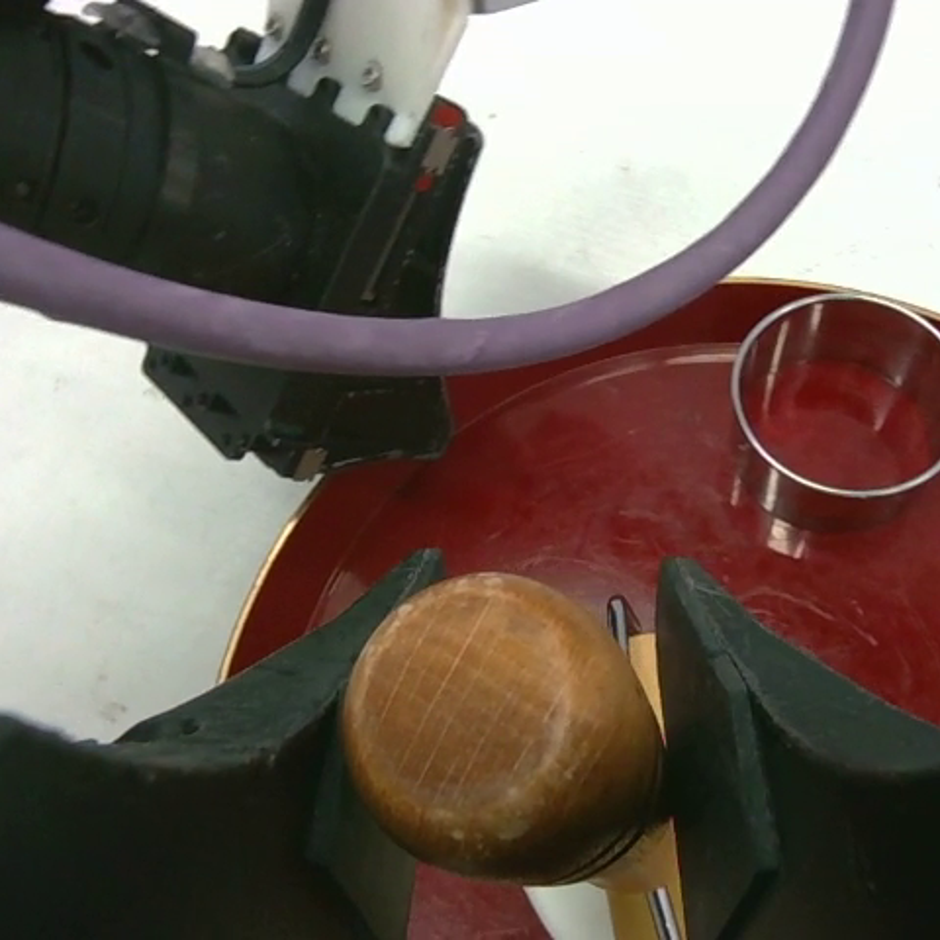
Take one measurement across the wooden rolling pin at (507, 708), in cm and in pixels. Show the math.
Actual size ≈ 2.9 cm
Edge pixels: (507, 576), (507, 880)
Apparent size = 880 - 576 = 304 px
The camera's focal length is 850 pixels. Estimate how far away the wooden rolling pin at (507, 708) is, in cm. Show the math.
Distance from the camera = focal length * actual size / apparent size = 850 * 2.9 / 304 = 8.1 cm
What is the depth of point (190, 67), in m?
0.171
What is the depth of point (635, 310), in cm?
12.5
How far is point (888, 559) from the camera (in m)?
0.264
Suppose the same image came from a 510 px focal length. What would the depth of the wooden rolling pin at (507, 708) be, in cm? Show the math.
Distance from the camera = focal length * actual size / apparent size = 510 * 2.9 / 304 = 4.9 cm
